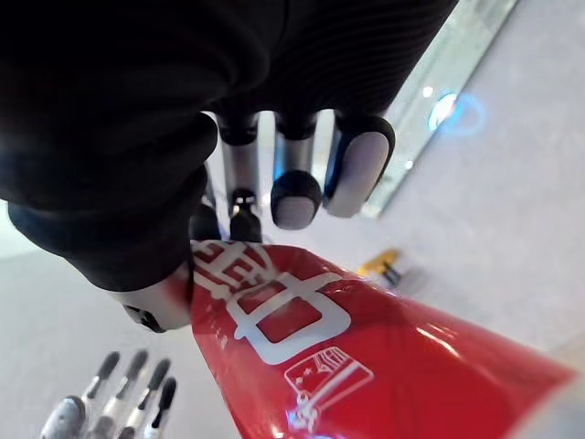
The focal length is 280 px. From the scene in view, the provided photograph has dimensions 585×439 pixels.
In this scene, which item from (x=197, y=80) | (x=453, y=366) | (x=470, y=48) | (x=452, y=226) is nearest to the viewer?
(x=197, y=80)

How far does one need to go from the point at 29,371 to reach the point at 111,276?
894mm

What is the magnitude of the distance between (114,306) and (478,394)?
884 mm

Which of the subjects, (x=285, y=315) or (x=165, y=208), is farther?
(x=285, y=315)

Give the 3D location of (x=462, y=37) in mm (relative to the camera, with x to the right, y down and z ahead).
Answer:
(226, -248, 351)

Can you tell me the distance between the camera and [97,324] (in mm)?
734

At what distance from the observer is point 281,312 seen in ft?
0.287

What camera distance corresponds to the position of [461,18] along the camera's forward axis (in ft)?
1.134

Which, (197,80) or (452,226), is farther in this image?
(452,226)

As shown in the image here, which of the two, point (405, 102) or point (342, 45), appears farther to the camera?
point (405, 102)

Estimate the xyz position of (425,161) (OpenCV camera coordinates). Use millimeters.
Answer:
(214, -105, 422)

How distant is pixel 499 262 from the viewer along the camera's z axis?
383 millimetres

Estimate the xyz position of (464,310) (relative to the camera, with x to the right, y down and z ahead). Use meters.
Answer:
(0.282, 0.126, 0.434)

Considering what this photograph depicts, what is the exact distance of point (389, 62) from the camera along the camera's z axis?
0.065m

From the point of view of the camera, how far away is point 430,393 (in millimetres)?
67

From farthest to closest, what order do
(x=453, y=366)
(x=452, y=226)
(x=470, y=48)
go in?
(x=452, y=226) > (x=470, y=48) > (x=453, y=366)

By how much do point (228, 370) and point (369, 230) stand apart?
1.564 feet

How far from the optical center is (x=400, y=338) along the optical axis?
2.91 inches

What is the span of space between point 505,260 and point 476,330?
387 millimetres

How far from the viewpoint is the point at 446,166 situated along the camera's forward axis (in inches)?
15.81

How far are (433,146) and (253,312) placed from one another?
1.376ft

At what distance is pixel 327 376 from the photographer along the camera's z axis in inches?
2.75

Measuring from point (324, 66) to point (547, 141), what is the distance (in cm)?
39.6
